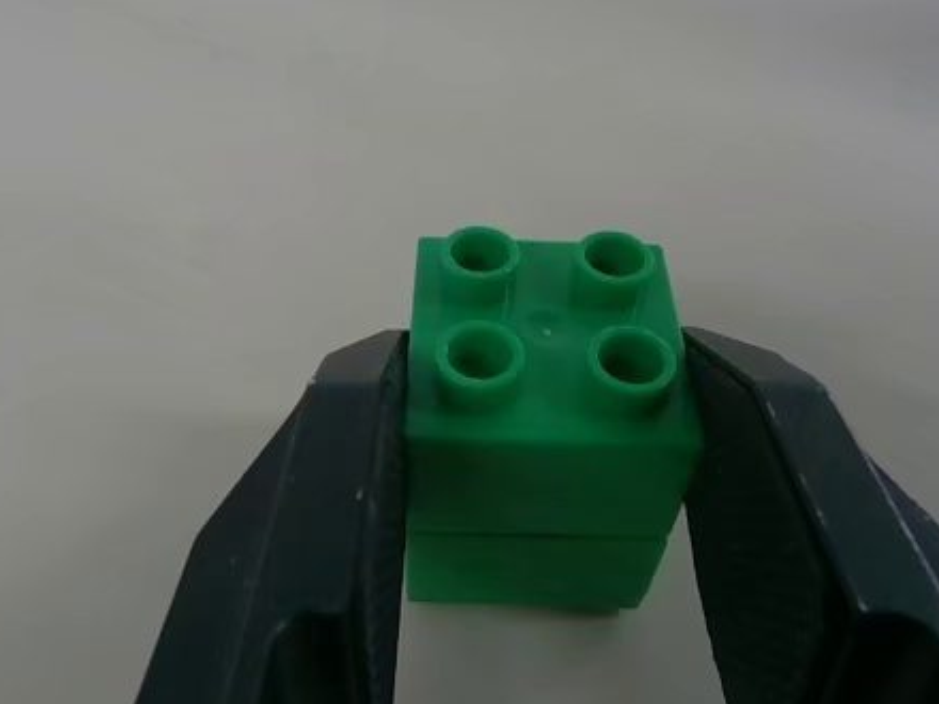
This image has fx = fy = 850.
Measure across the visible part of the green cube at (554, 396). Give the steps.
True size: about 4.5 cm
Opposite edges: (547, 609), (560, 242)
Size in the image = sqrt((560 - 547)^2 + (609 - 242)^2) = 367 px
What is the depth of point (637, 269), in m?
0.098
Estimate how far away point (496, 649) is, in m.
0.101
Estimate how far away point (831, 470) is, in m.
0.067
